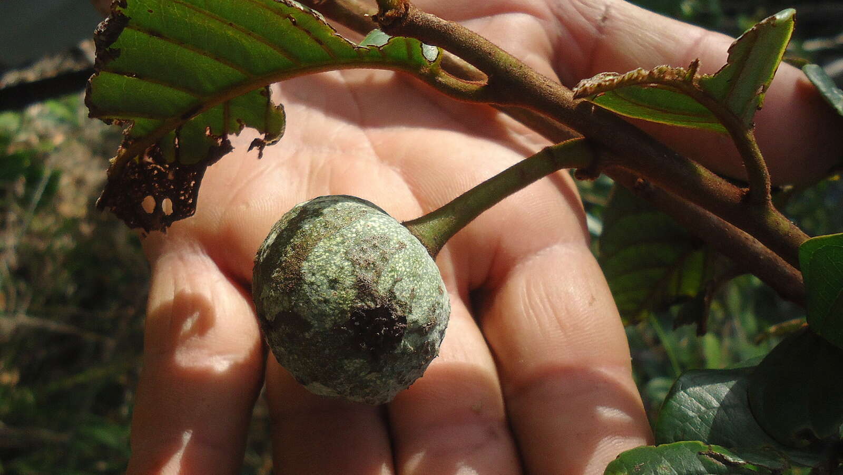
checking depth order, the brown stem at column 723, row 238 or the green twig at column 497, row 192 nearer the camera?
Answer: green twig
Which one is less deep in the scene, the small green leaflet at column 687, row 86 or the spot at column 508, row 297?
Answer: small green leaflet at column 687, row 86
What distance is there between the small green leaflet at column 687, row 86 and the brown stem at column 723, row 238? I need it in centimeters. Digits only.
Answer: 4.4
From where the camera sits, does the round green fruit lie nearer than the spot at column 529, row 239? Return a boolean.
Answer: True
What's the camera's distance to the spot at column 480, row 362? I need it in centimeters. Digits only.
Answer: 17.3
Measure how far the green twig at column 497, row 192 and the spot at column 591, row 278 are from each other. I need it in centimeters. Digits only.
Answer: 4.4
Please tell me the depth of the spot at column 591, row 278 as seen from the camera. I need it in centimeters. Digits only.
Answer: 18.4
